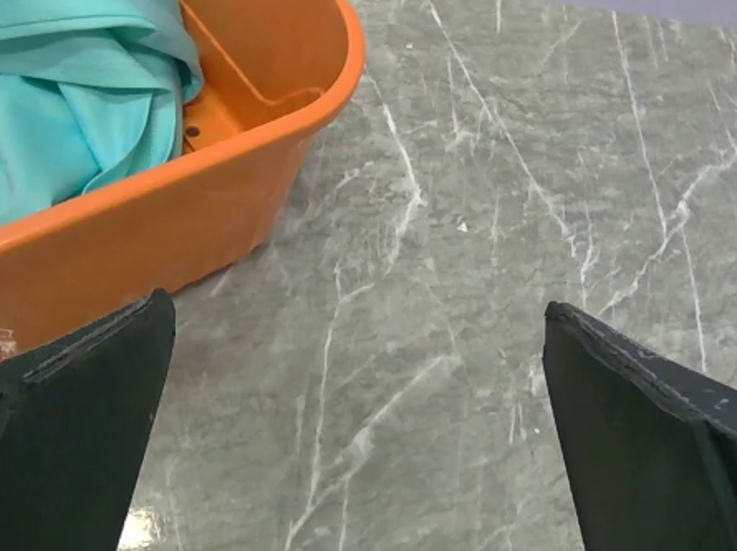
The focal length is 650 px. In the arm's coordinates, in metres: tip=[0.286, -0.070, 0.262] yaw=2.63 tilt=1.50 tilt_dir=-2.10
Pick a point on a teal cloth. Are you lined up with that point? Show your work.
Teal cloth: at (25, 75)
Going straight down, the gripper lands at: (231, 525)
Gap right in the image ≈ -0.160 m
Gap up in the image ≈ 0.218 m
Image right, in the arm's axes = (cos(yaw), sin(yaw)) = (cos(2.63), sin(2.63)) = (-0.872, 0.490)
Image up, in the arm's axes = (-sin(yaw), cos(yaw)) = (-0.490, -0.872)
Move = gap right · image right + gap up · image up = -0.160 · (-0.872, 0.490) + 0.218 · (-0.490, -0.872) = (0.033, -0.268) m
Goal = tip + move = (0.286, -0.070) + (0.033, -0.268) = (0.319, -0.338) m
Length of the move = √(0.033² + (-0.268)²) = 0.270 m
Lined up (within 0.02 m)? 0.270 ≥ 0.02, so no
